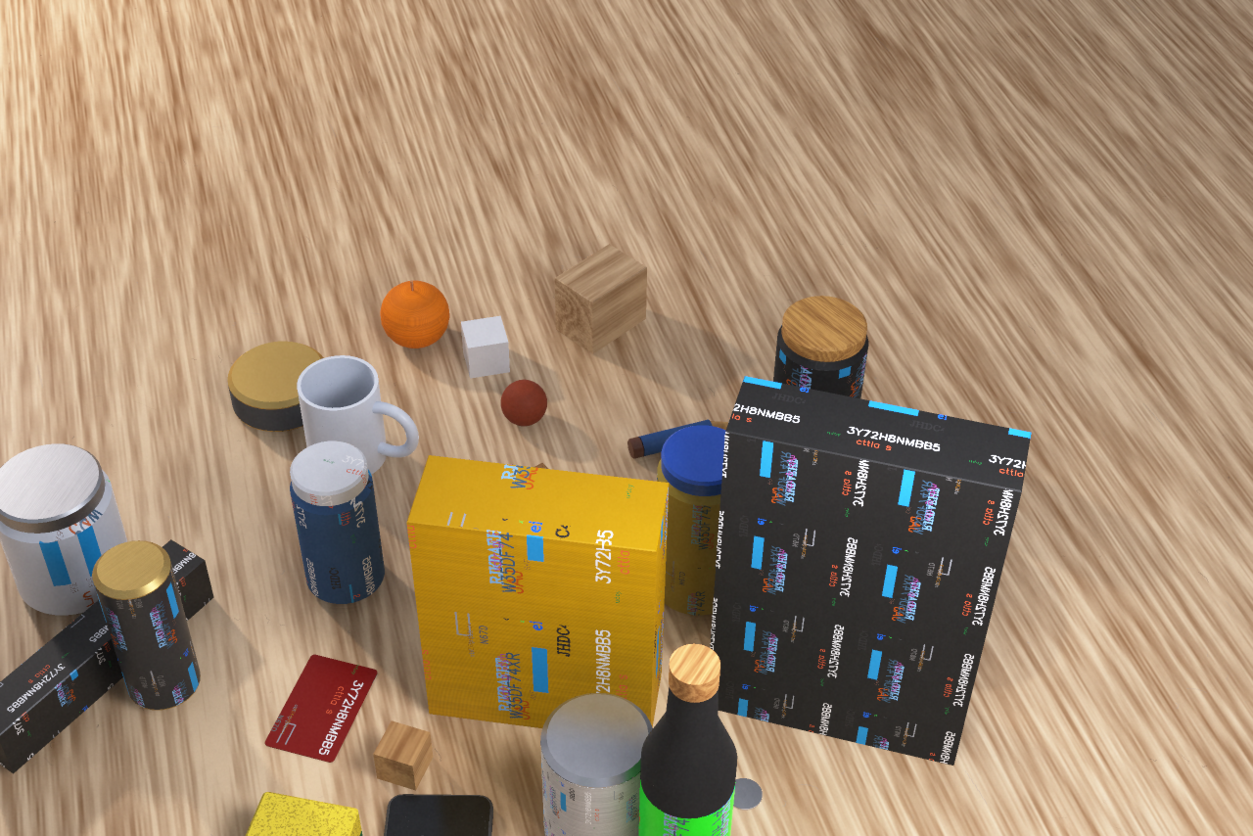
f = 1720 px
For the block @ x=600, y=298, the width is 10 centimeters.
